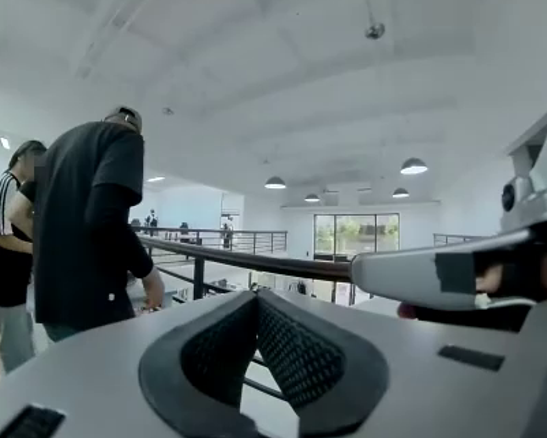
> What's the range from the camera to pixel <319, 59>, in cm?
~250.2 centimetres
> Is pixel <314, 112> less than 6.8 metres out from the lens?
Yes
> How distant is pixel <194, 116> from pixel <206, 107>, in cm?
~50.2 centimetres
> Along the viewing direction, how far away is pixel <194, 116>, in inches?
~157.2 inches
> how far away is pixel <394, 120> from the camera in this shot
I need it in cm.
~390.9 centimetres
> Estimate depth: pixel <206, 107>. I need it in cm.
~367.7 centimetres
